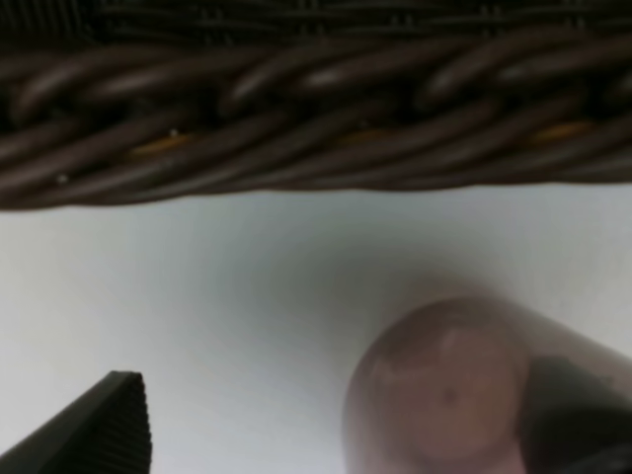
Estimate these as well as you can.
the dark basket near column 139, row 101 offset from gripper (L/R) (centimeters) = left by 2.3
